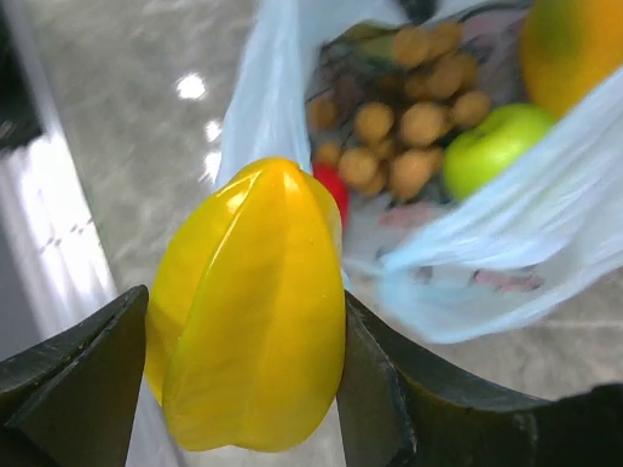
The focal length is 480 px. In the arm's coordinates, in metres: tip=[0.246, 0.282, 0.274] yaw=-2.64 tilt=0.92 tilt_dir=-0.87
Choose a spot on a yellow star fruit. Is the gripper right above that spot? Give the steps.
Yellow star fruit: at (252, 303)
Spot straight below the gripper: (238, 298)
Gap right in the image ≈ 0.013 m
Gap up in the image ≈ 0.002 m
Image right, in the arm's axes = (cos(yaw), sin(yaw)) = (cos(-2.64), sin(-2.64)) = (-0.877, -0.481)
Image up, in the arm's axes = (-sin(yaw), cos(yaw)) = (0.481, -0.877)
Move = gap right × image right + gap up × image up = 0.013 × (-0.877, -0.481) + 0.002 × (0.481, -0.877) = (-0.010, -0.008) m
New position = tip + move = (0.246, 0.282) + (-0.010, -0.008) = (0.236, 0.274) m
Distance to move = √((-0.010)² + (-0.008)²) = 0.013 m
Lined up (within 0.02 m)? 0.013 < 0.02, so yes
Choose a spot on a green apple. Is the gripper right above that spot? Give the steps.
Green apple: at (494, 148)
Spot straight below the gripper: (238, 298)
Gap right in the image ≈ 0.114 m
Gap up in the image ≈ 0.080 m
Image right, in the arm's axes = (cos(yaw), sin(yaw)) = (cos(-2.64), sin(-2.64)) = (-0.877, -0.481)
Image up, in the arm's axes = (-sin(yaw), cos(yaw)) = (0.481, -0.877)
Move = gap right × image right + gap up × image up = 0.114 × (-0.877, -0.481) + 0.080 × (0.481, -0.877) = (-0.061, -0.125) m
New position = tip + move = (0.246, 0.282) + (-0.061, -0.125) = (0.185, 0.157) m
Distance to move = √((-0.061)² + (-0.125)²) = 0.139 m
Lined up (within 0.02 m)? 0.139 ≥ 0.02, so no
